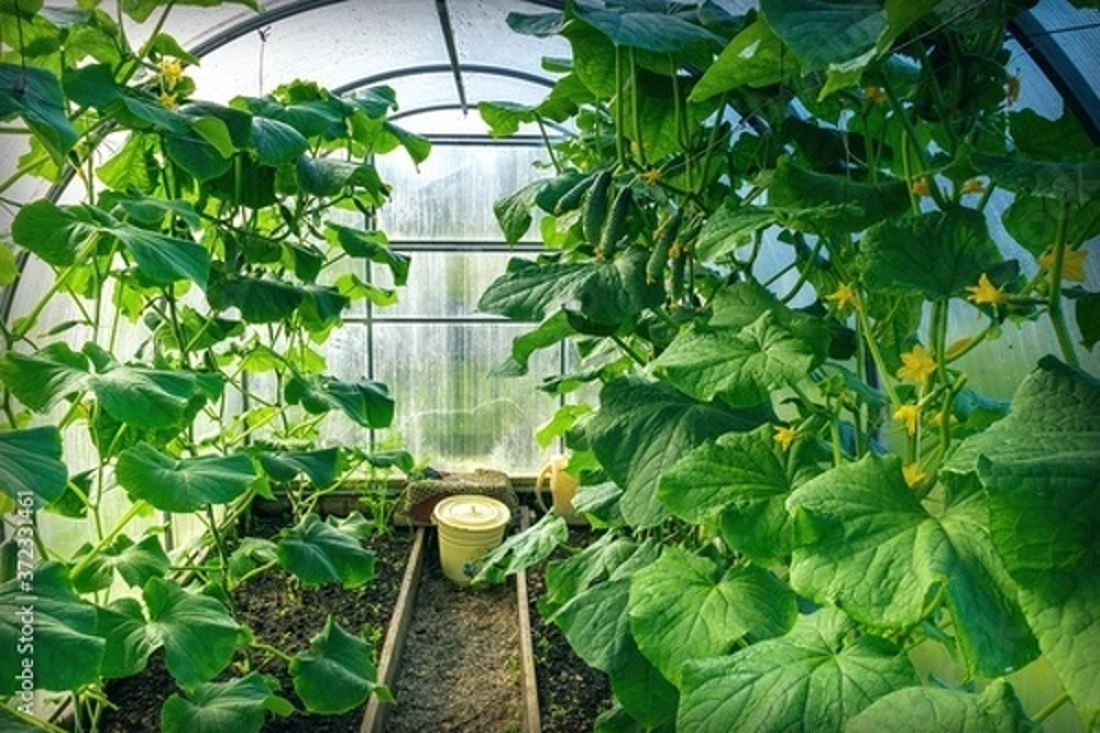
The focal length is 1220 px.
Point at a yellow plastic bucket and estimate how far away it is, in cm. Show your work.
Location: (468, 532)
Edge pixels: (451, 579), (481, 497)
Apparent span = √((481 - 451)² + (579 - 497)²) = 87 px
Actual span ≈ 24.1 cm
Distance from the camera = focal length · actual span / apparent span = 1220 · 24.1 / 87 = 338.0 cm
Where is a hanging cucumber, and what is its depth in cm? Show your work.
Location: (616, 224)
Edge pixels: (604, 259), (627, 185)
Apparent span = √((627 - 604)² + (259 - 185)²) = 77 px
Actual span ≈ 10.1 cm
Distance from the camera = focal length · actual span / apparent span = 1220 · 10.1 / 77 = 160.0 cm
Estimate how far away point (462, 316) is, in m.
4.138
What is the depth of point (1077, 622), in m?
1.004
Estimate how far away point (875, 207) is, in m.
1.340
